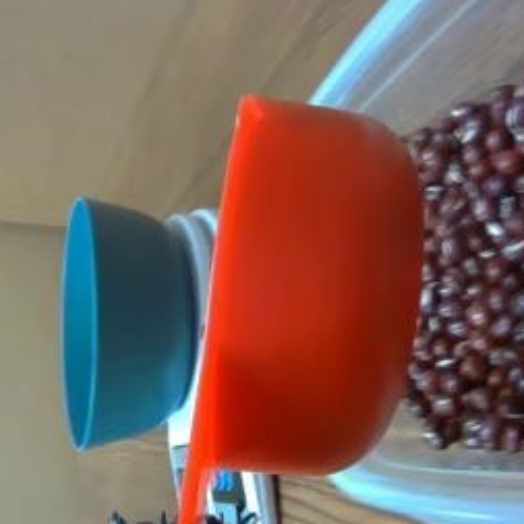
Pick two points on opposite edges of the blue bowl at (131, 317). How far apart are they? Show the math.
Real span ≈ 13.9 cm
Edges: (130, 210), (130, 435)
Span in pixels = 435 − 210 = 225 px
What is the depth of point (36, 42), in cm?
63.5
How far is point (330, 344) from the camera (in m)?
0.09
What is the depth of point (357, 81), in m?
0.17
